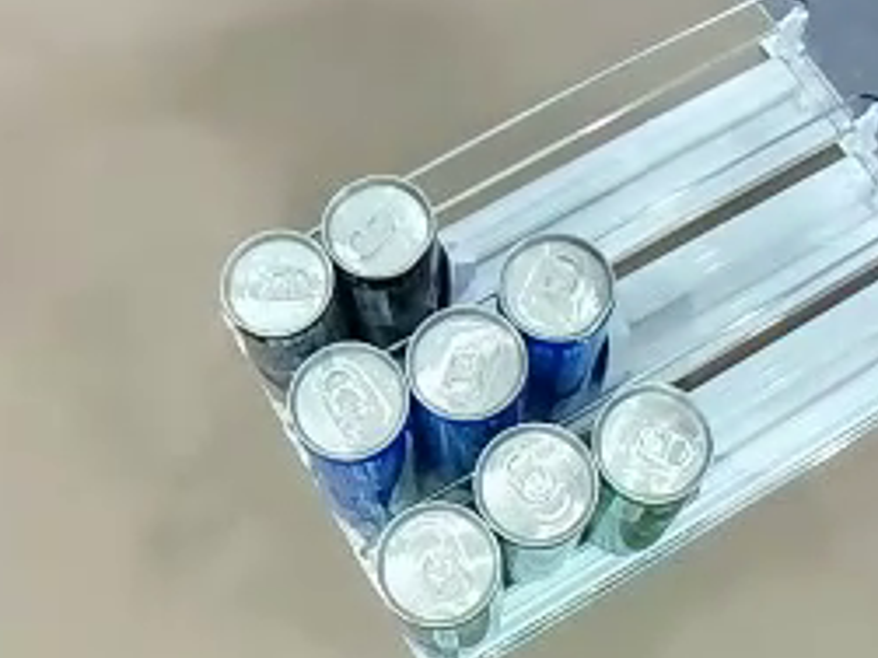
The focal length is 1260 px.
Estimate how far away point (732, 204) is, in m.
0.712
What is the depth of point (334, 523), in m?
0.652
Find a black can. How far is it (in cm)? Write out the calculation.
Pixel: (383, 239)
Edges: (342, 276), (440, 239)
Size in the image = √((440 − 342)² + (276 − 239)²) = 105 px
Real size ≈ 4.7 cm
Depth = focal length × real size ÷ size in the image = 1260 × 4.7 ÷ 105 = 56.4 cm
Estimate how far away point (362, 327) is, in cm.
61.5
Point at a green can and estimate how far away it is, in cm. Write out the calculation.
Pixel: (655, 439)
Edges: (598, 468), (703, 472)
Size in the image = √((703 − 598)² + (472 − 468)²) = 105 px
Real size ≈ 4.4 cm
Depth = focal length × real size ÷ size in the image = 1260 × 4.4 ÷ 105 = 52.8 cm
